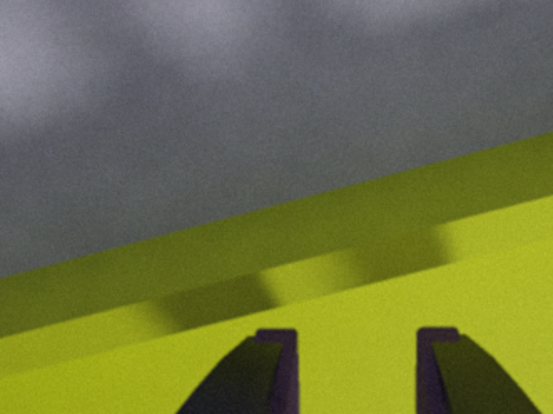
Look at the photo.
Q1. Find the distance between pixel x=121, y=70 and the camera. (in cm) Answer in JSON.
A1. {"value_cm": 14.9}

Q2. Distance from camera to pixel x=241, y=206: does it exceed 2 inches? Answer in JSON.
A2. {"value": true}

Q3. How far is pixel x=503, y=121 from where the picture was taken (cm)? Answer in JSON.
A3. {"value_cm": 14.4}

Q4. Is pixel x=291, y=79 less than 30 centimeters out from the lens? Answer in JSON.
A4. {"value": true}

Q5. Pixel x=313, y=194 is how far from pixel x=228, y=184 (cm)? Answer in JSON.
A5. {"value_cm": 1.9}

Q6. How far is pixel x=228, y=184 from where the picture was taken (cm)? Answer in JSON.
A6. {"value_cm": 15.6}

